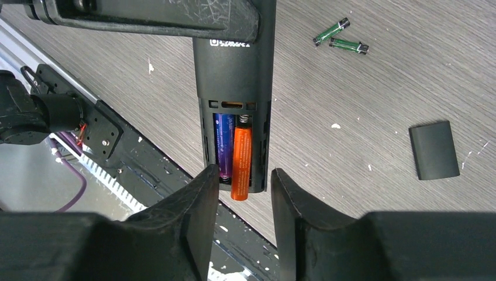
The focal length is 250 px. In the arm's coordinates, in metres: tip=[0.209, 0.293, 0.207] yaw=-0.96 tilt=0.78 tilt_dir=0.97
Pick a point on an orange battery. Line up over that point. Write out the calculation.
Orange battery: at (242, 161)
Going straight down, the gripper lands at: (244, 169)
Offset right in the image ≈ 0.001 m
Offset up in the image ≈ 0.007 m
Image right, in the arm's axes = (cos(yaw), sin(yaw)) = (cos(-0.96), sin(-0.96)) = (0.574, -0.819)
Image up, in the arm's axes = (-sin(yaw), cos(yaw)) = (0.819, 0.574)
Move = offset right × image right + offset up × image up = 0.001 × (0.574, -0.819) + 0.007 × (0.819, 0.574) = (0.006, 0.003) m
Goal = tip + move = (0.209, 0.293) + (0.006, 0.003) = (0.215, 0.296) m
Distance to move = √(0.006² + 0.003²) = 0.007 m
Lined up already (within 0.02 m)? 0.007 < 0.02, so yes
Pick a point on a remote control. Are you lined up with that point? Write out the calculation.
Remote control: at (234, 64)
Going straight down, the gripper lands at: (244, 169)
Offset right in the image ≈ 0.002 m
Offset up in the image ≈ 0.057 m
Image right, in the arm's axes = (cos(yaw), sin(yaw)) = (cos(-0.96), sin(-0.96)) = (0.574, -0.819)
Image up, in the arm's axes = (-sin(yaw), cos(yaw)) = (0.819, 0.574)
Move = offset right × image right + offset up × image up = 0.002 × (0.574, -0.819) + 0.057 × (0.819, 0.574) = (0.048, 0.031) m
Goal = tip + move = (0.209, 0.293) + (0.048, 0.031) = (0.257, 0.324) m
Distance to move = √(0.048² + 0.031²) = 0.057 m
Lined up (within 0.02 m)? 0.057 ≥ 0.02, so no
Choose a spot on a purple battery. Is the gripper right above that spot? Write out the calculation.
Purple battery: at (223, 140)
Going straight down, the gripper lands at: (244, 169)
Offset right in the image ≈ -0.010 m
Offset up in the image ≈ 0.018 m
Image right, in the arm's axes = (cos(yaw), sin(yaw)) = (cos(-0.96), sin(-0.96)) = (0.574, -0.819)
Image up, in the arm's axes = (-sin(yaw), cos(yaw)) = (0.819, 0.574)
Move = offset right × image right + offset up × image up = -0.010 × (0.574, -0.819) + 0.018 × (0.819, 0.574) = (0.009, 0.019) m
Goal = tip + move = (0.209, 0.293) + (0.009, 0.019) = (0.218, 0.312) m
Distance to move = √(0.009² + 0.019²) = 0.021 m
Lined up (within 0.02 m)? 0.021 ≥ 0.02, so no
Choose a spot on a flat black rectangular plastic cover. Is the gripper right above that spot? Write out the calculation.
Flat black rectangular plastic cover: at (434, 150)
Going straight down, the gripper lands at: (244, 169)
Offset right in the image ≈ 0.156 m
Offset up in the image ≈ -0.014 m (as if seen from straight overhead; perspective puts the point's pixel above the landing spot)
Image right, in the arm's axes = (cos(yaw), sin(yaw)) = (cos(-0.96), sin(-0.96)) = (0.574, -0.819)
Image up, in the arm's axes = (-sin(yaw), cos(yaw)) = (0.819, 0.574)
Move = offset right × image right + offset up × image up = 0.156 × (0.574, -0.819) + (-0.014) × (0.819, 0.574) = (0.078, -0.136) m
Goal = tip + move = (0.209, 0.293) + (0.078, -0.136) = (0.287, 0.157) m
Distance to move = √(0.078² + (-0.136)²) = 0.157 m
Lined up (within 0.02 m)? 0.157 ≥ 0.02, so no
